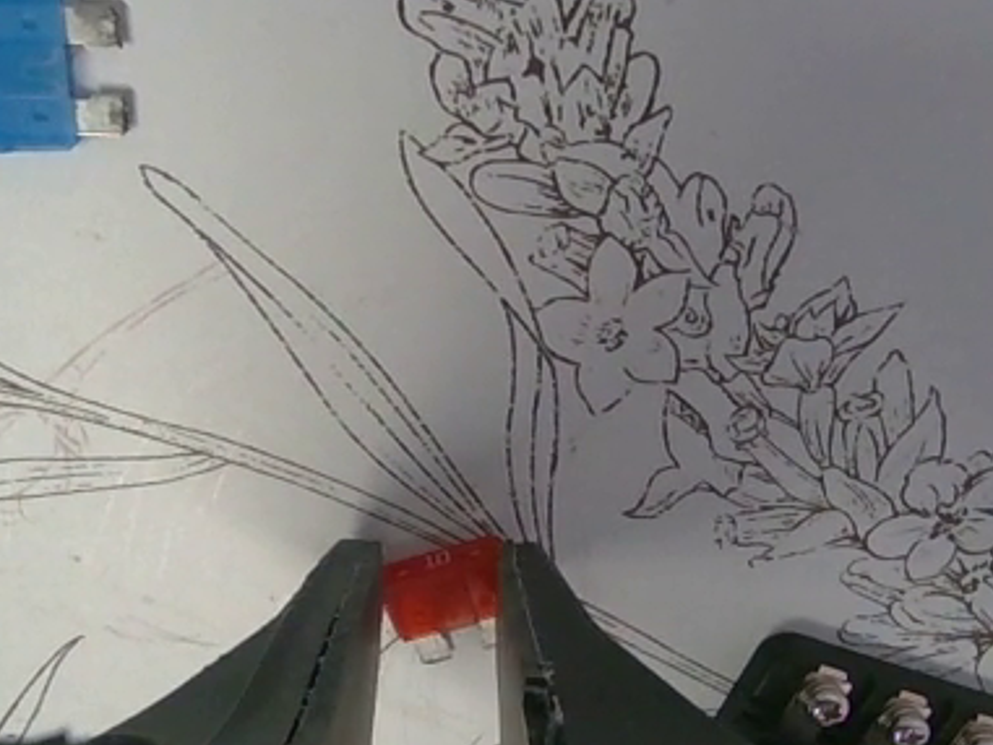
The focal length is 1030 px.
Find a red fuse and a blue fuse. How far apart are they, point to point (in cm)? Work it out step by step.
Red fuse: at (436, 592), depth ≈ 15.1 cm
Blue fuse: at (14, 32), depth ≈ 11.9 cm
Offset across the image ≈ 8.5 cm
Depth offset = 15.1 − 11.9 = 3.2 cm
Distance = √(offset across the image² + depth offset²) = √(8.5² + 3.2²) = 9.1 cm
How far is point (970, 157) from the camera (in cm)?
13.3
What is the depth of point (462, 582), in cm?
15.0
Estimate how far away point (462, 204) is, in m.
0.132
